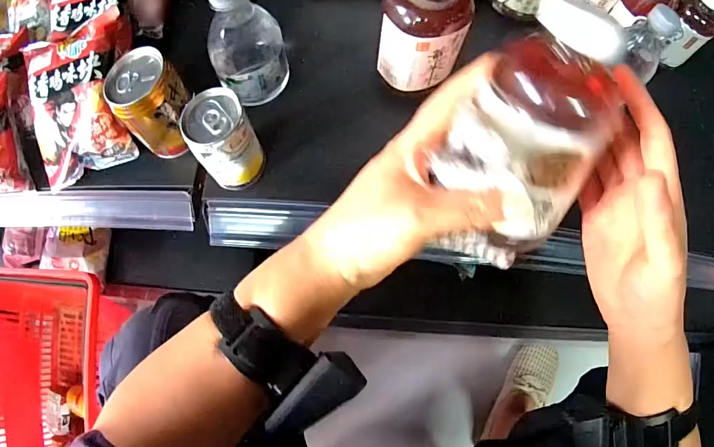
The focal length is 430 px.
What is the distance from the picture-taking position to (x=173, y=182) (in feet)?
1.339

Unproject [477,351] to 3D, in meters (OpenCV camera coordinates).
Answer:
(0.222, 0.236, 0.740)

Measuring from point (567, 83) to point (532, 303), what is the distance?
623 millimetres

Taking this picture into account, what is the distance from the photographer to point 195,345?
244 millimetres

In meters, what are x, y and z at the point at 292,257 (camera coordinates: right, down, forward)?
(-0.038, 0.020, 0.249)

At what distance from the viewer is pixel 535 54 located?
0.188 m

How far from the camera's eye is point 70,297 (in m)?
0.782

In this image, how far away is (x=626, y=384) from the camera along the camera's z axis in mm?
232

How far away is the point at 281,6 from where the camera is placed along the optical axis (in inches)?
17.73

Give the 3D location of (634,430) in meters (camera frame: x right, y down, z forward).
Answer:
(0.191, 0.137, 0.221)

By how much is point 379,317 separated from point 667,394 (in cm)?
53.0

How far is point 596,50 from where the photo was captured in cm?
16.7

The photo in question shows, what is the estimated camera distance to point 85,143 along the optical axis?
361 mm

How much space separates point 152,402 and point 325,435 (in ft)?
1.750

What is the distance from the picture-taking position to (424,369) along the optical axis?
28.51 inches
